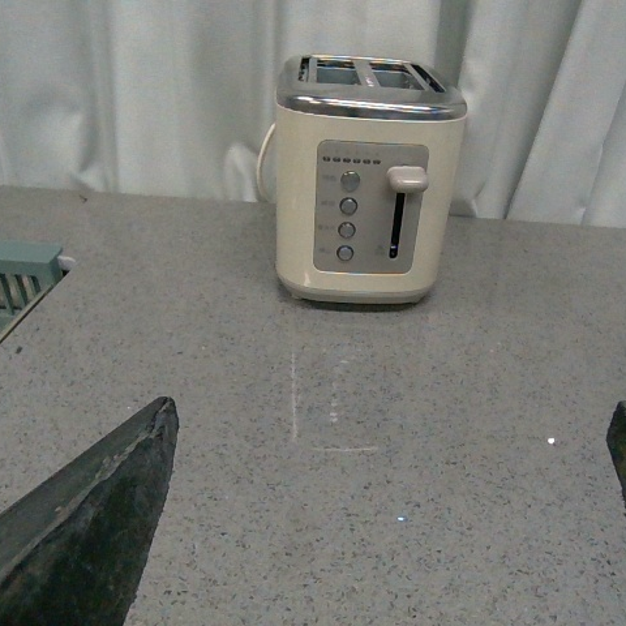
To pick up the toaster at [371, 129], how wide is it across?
That'd be about 5.7 in.

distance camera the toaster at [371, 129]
15.3 in.

